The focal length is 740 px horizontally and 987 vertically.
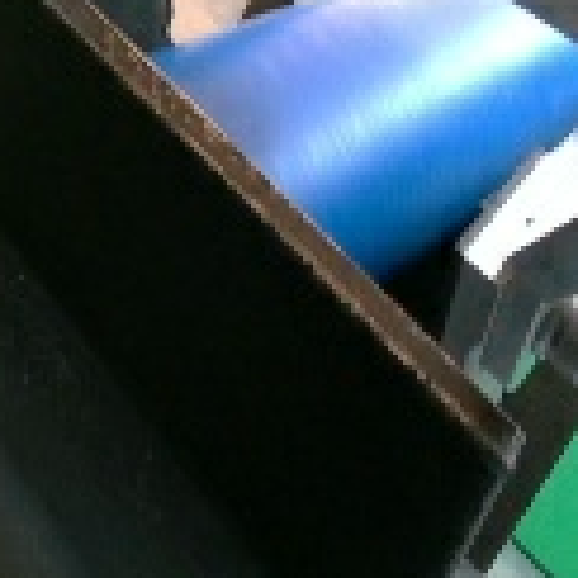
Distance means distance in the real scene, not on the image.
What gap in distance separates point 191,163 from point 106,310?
0.034 m

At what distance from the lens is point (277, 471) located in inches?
4.04

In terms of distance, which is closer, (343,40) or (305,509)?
(305,509)

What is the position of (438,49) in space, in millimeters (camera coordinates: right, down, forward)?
(27, -32, 140)

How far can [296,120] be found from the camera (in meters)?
0.118

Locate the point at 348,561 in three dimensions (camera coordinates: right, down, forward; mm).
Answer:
(8, 27, 98)

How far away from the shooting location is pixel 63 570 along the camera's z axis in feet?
0.257

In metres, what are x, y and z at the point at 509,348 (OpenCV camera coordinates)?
(0.032, 0.007, 0.109)

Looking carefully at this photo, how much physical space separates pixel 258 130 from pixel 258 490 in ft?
0.134

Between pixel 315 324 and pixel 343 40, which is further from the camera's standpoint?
pixel 343 40

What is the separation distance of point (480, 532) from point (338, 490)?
88mm

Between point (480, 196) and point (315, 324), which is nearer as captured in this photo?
point (315, 324)

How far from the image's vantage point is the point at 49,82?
4.44 inches

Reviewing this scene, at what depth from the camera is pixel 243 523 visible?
11.2 centimetres

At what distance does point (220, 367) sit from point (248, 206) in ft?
0.069

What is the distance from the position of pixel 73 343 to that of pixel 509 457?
0.077 meters

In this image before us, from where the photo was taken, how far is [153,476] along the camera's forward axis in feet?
0.361

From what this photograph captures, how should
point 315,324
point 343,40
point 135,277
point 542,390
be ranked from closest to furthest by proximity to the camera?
point 315,324 → point 135,277 → point 343,40 → point 542,390

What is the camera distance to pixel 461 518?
0.272 ft

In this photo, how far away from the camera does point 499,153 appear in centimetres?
14.6

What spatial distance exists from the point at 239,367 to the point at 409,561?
0.098 feet

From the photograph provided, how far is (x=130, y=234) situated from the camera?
0.110 metres

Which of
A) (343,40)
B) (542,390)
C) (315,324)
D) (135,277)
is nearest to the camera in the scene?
(315,324)
